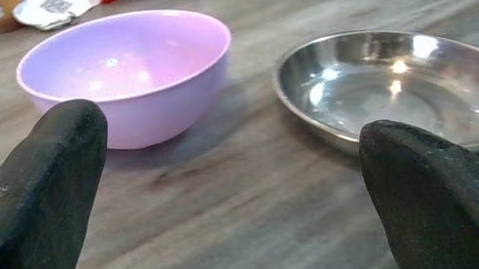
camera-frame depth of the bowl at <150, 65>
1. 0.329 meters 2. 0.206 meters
1. 0.329 meters
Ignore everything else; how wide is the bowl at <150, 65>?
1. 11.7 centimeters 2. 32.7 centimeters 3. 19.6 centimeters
1. 11.7 centimeters
